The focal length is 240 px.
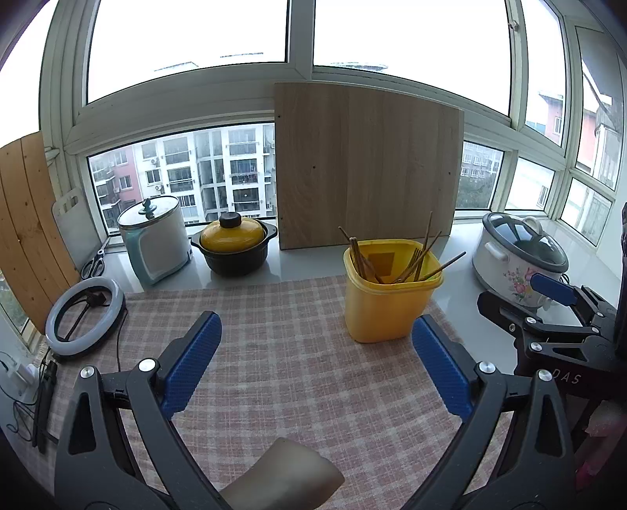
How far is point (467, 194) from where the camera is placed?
833mm

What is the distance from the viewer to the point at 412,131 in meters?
0.548

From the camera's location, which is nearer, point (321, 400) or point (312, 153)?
point (321, 400)

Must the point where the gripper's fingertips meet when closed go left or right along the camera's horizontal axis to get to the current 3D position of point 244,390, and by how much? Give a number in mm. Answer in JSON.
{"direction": "left", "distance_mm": 102}

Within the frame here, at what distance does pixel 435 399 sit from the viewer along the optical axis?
0.278m

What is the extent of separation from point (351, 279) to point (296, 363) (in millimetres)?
160

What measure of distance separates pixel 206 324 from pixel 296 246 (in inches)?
20.82

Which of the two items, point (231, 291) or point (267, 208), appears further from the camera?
point (267, 208)

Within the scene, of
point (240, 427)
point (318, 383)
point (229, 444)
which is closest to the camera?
point (229, 444)

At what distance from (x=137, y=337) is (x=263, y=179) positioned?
523 mm

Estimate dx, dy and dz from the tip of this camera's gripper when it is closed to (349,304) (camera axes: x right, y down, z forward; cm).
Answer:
(5.6, 5.5, 24.4)

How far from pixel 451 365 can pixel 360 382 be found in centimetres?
29.2

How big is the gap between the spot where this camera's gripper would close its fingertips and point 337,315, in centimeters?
32.2

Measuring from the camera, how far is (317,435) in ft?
0.806

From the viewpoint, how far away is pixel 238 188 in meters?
0.661

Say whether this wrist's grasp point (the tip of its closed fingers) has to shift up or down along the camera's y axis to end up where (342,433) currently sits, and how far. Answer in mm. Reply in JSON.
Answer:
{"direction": "down", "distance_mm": 212}

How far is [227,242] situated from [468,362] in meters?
0.474

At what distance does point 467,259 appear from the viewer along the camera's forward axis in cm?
60.1

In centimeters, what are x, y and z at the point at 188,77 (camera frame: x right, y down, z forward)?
(-29.7, -40.1, 40.7)

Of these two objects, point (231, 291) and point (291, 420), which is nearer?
point (291, 420)

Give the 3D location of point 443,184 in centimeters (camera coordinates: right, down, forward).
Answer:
(38.6, -18.9, 63.4)

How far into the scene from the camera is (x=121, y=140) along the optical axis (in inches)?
17.47

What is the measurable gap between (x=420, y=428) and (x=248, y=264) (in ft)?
1.473

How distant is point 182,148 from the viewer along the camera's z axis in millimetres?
555

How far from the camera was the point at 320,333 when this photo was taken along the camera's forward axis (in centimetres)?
39.9

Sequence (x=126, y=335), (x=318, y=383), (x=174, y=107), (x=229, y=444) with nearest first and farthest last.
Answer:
1. (x=229, y=444)
2. (x=318, y=383)
3. (x=126, y=335)
4. (x=174, y=107)

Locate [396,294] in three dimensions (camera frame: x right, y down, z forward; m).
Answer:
(0.109, 0.061, 0.302)
